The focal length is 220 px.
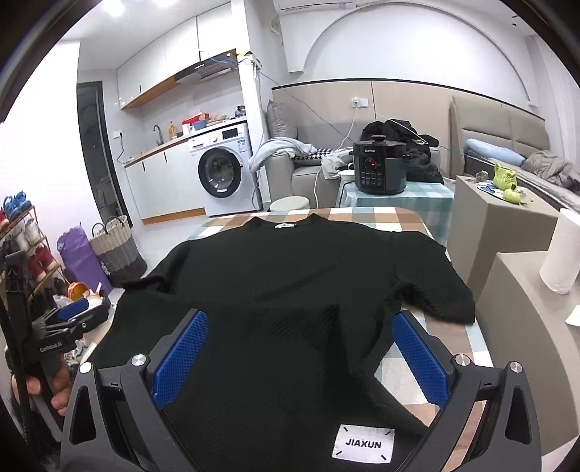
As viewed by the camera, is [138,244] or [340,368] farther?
[138,244]

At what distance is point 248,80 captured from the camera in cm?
157.1

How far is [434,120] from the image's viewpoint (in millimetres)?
2144

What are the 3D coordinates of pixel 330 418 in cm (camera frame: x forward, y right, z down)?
(17.6, 3.1, 17.0)

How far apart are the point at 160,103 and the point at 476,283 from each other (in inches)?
153.39

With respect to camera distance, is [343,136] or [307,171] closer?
[307,171]

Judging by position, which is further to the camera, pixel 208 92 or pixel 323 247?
pixel 208 92

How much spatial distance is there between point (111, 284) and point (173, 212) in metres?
1.483

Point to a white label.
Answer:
(363,443)

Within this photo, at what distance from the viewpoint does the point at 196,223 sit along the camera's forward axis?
2.268 meters

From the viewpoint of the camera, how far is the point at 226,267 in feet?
1.455

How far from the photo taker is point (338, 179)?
1672 mm

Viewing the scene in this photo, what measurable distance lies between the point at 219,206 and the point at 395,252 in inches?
84.54

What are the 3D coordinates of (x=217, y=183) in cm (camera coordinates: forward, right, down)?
(209.0, -84.4, -68.2)

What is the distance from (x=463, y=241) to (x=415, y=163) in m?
0.659

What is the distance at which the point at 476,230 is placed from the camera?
0.653 metres

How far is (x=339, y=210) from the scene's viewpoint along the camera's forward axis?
0.661 metres

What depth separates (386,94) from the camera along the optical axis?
2070 millimetres

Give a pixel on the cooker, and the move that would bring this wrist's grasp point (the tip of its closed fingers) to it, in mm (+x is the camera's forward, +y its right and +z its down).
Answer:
(380, 167), offset (846, 389, -435)
